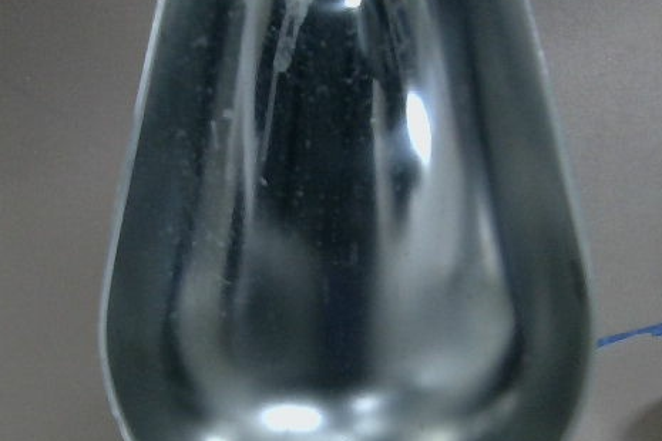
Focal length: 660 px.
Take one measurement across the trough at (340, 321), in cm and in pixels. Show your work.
Physical size ~ 11.6 cm
Opposite edges: (103, 321), (590, 321)
Size in the image = 590 - 103 = 487 px
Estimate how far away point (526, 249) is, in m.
0.15
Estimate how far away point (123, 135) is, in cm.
32.5
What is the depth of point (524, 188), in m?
0.16
